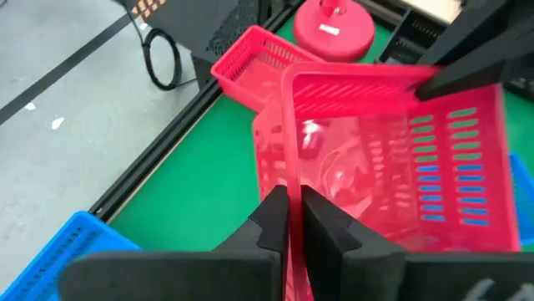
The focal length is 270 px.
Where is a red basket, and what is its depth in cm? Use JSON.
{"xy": [247, 70], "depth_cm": 43.9}
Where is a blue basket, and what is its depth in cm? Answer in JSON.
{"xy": [84, 237], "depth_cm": 30.6}
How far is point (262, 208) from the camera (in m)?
0.083
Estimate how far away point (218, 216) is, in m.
0.354
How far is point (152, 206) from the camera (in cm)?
35.2
